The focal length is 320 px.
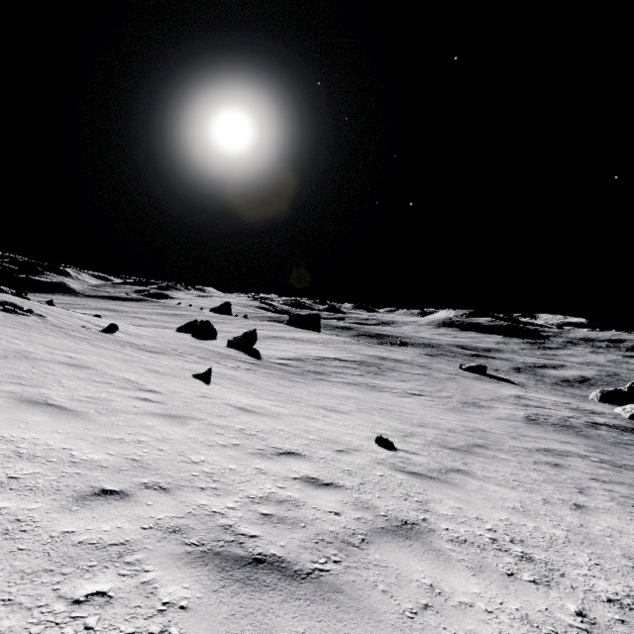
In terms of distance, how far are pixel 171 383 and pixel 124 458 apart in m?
5.97

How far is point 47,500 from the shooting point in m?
2.28

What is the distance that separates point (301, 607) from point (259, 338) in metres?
48.1

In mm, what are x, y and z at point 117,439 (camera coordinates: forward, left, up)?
(3840, 2418, -1482)

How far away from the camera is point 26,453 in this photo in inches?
114

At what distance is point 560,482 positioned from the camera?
7730 mm

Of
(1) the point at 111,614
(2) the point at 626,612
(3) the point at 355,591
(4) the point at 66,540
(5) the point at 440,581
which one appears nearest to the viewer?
(1) the point at 111,614

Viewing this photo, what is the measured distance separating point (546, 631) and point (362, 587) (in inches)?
53.9

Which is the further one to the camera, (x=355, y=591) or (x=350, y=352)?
(x=350, y=352)

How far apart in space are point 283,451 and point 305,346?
37.4 metres

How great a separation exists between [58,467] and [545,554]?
16.8 feet

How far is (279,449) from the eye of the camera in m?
5.16

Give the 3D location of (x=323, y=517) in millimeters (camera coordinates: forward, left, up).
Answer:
(3170, -64, -2006)

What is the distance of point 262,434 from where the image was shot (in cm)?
585

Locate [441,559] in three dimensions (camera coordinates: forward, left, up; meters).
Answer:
(2.92, -1.15, -2.23)

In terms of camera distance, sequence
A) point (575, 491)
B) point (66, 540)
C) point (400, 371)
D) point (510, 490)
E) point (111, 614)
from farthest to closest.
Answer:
point (400, 371)
point (575, 491)
point (510, 490)
point (66, 540)
point (111, 614)

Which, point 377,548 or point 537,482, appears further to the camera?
point 537,482

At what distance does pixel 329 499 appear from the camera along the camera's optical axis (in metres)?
3.63

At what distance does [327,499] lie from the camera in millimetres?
3617

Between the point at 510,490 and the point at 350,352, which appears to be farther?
the point at 350,352

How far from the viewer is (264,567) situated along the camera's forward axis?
2189mm

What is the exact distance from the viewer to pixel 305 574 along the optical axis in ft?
7.32

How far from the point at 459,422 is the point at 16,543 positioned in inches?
590
